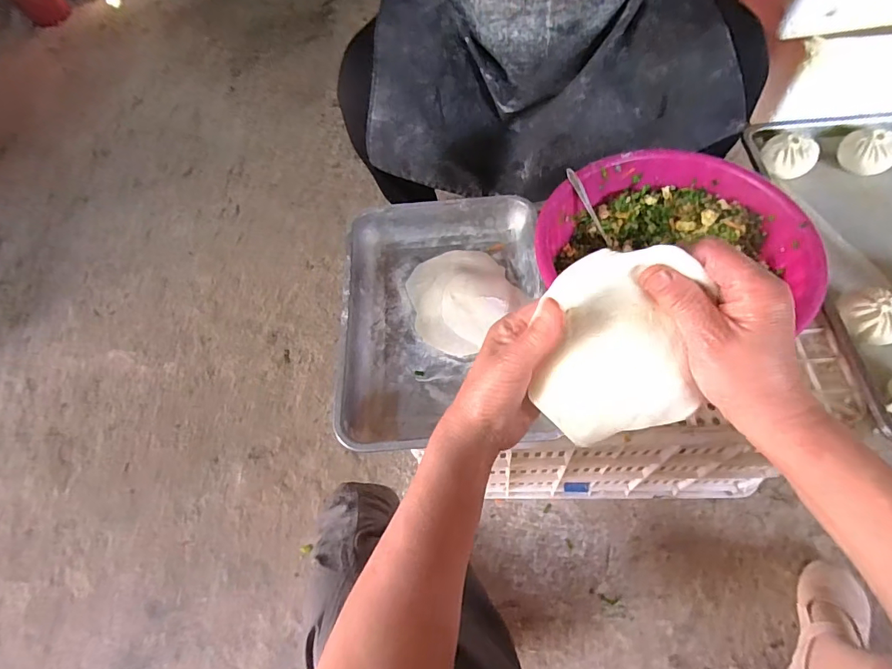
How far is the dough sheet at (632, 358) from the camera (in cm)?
30.5
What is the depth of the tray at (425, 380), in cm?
66.0
